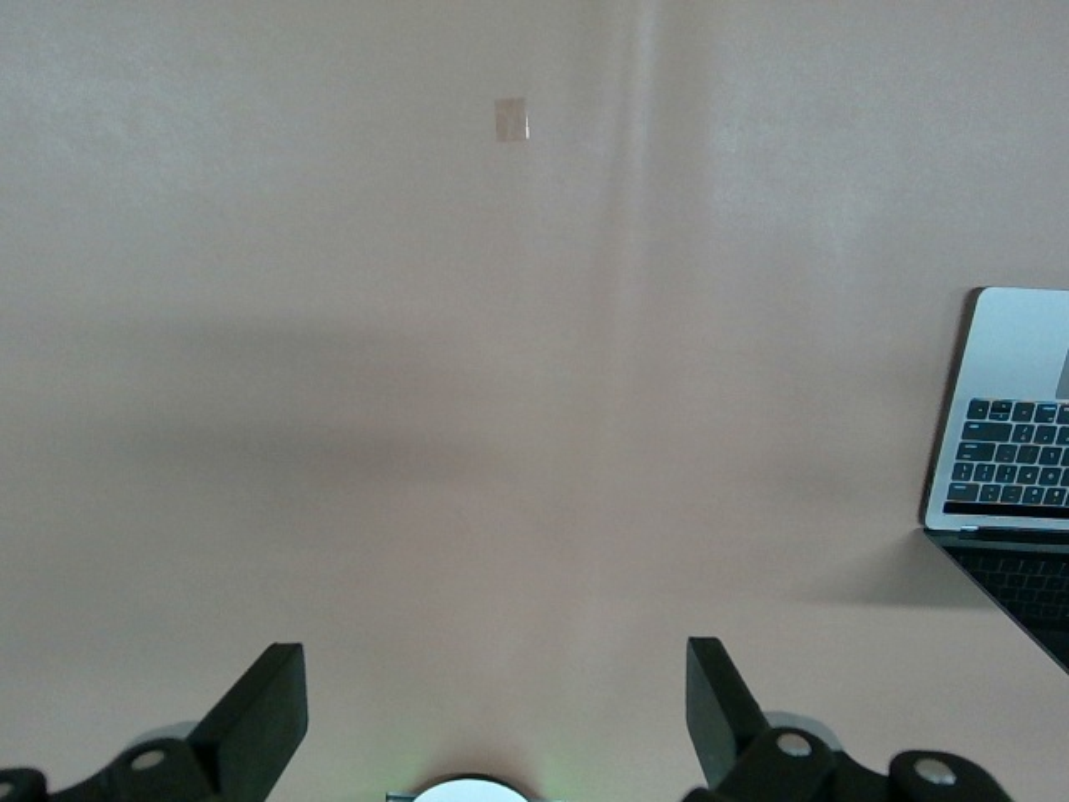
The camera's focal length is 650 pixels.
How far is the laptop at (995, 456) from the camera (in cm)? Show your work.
Real span ≈ 24.3 cm
Edge pixels: (995, 288), (995, 600)
Span in pixels = 600 − 288 = 312 px
Depth = focal length × real span / span in pixels = 650 × 24.3 / 312 = 50.6 cm
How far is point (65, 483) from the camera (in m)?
0.549
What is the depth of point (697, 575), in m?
0.577
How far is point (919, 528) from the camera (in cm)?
56.6
